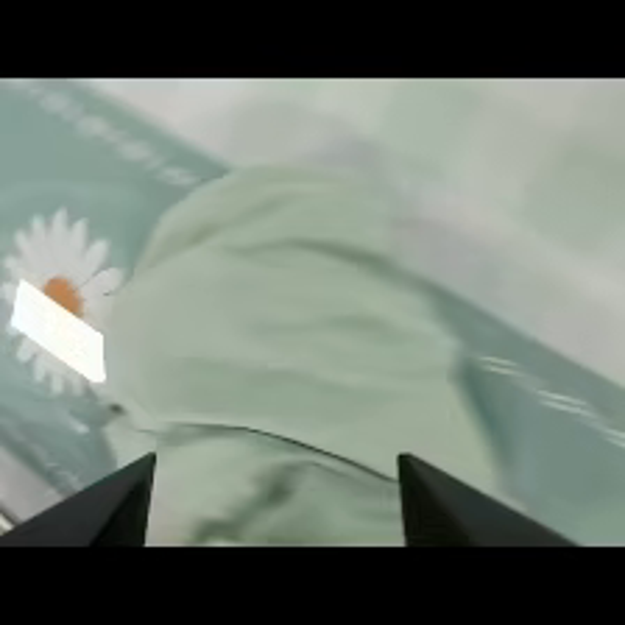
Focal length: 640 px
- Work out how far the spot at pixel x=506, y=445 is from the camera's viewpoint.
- Approximately 0.316 meters.
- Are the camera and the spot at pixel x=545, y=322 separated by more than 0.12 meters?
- Yes.
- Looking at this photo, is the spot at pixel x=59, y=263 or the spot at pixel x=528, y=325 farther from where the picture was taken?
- The spot at pixel x=59, y=263, by depth.
